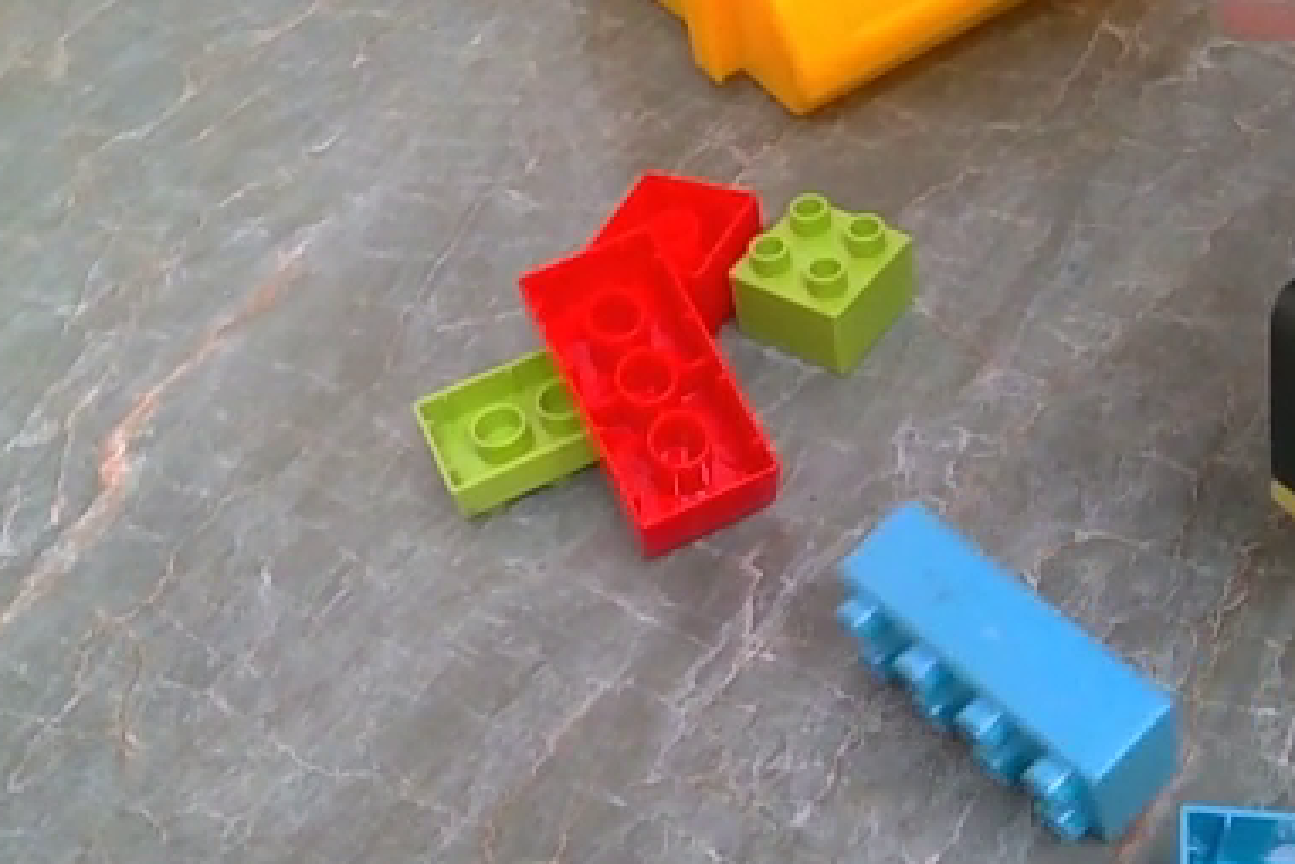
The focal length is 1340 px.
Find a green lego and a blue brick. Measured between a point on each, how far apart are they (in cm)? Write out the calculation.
Green lego: at (828, 279), depth: about 30.5 cm
Blue brick: at (1062, 720), depth: about 21.9 cm
Offset in the image plane: about 10.1 cm
Depth offset = 30.5 - 21.9 = 8.6 cm
Total distance = sqrt(offset in the image plane^2 + depth offset^2) = sqrt(10.1^2 + 8.6^2) = 13.3 cm
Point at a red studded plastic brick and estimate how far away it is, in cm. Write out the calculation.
Position in the image: (693, 465)
Edges: (590, 251), (721, 527)
Span in pixels = sqrt((721 - 590)^2 + (527 - 251)^2) = 306 px
Physical span: about 6.6 cm
Distance = focal length * physical span / span in pixels = 1340 * 6.6 / 306 = 28.9 cm
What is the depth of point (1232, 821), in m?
0.218
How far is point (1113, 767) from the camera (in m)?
0.215
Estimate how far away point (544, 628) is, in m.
0.283
